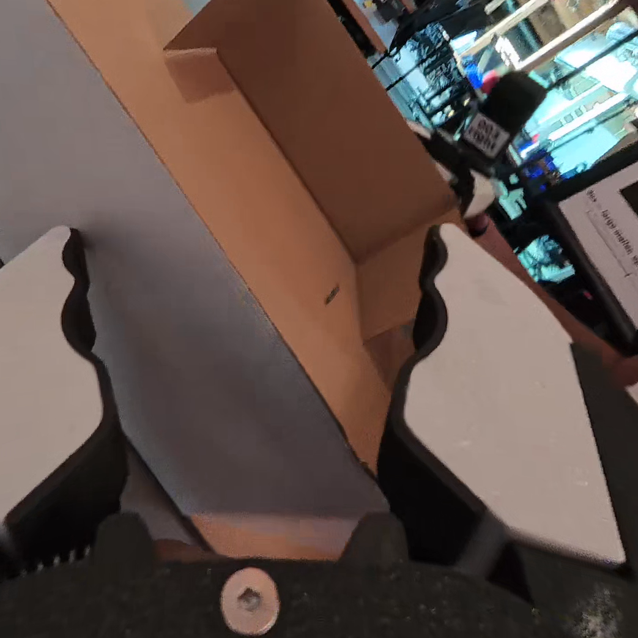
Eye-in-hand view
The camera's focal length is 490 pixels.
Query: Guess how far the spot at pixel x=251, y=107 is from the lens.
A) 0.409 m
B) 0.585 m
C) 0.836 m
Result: A) 0.409 m
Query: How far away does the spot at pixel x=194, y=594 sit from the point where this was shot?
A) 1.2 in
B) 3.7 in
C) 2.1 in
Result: C) 2.1 in
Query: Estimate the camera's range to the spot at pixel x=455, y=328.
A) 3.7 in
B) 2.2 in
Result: A) 3.7 in
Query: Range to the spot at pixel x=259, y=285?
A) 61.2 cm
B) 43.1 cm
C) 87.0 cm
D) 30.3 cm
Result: D) 30.3 cm
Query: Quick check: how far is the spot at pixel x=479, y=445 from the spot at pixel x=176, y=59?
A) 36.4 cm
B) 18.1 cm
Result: A) 36.4 cm
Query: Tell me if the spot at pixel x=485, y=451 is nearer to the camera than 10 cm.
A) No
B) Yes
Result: B) Yes
